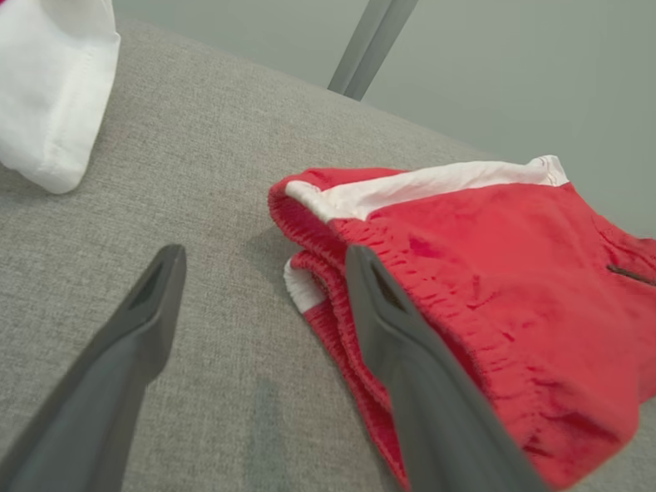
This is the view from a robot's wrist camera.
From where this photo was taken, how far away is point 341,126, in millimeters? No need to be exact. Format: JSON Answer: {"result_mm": 305}
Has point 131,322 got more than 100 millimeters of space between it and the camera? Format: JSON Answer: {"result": false}
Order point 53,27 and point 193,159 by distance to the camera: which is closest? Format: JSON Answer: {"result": "point 53,27"}
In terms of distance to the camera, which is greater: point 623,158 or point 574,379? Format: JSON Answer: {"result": "point 623,158"}
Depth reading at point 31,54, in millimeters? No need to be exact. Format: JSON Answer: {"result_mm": 130}
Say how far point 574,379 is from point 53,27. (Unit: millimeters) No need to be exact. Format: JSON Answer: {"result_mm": 220}
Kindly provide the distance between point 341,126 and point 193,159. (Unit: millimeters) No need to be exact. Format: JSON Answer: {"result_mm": 139}
